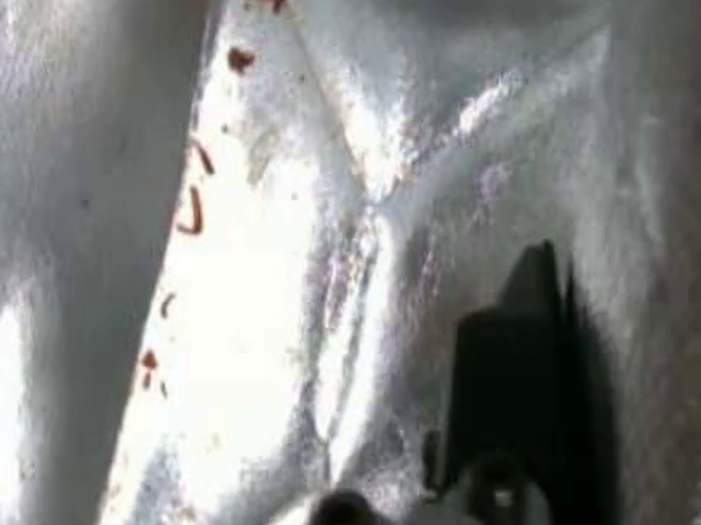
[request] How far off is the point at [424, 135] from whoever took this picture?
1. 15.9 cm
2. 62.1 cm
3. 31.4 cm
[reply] 3.
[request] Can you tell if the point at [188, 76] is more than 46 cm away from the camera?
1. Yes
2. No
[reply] 2.
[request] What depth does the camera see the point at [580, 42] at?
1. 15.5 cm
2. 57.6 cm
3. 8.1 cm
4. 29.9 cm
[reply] 4.
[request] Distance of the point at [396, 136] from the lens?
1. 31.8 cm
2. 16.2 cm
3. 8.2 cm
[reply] 1.
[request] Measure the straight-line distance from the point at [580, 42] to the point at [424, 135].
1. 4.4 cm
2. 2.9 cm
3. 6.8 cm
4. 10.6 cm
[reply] 3.
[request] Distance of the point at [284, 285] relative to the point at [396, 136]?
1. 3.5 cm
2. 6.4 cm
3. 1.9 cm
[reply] 2.
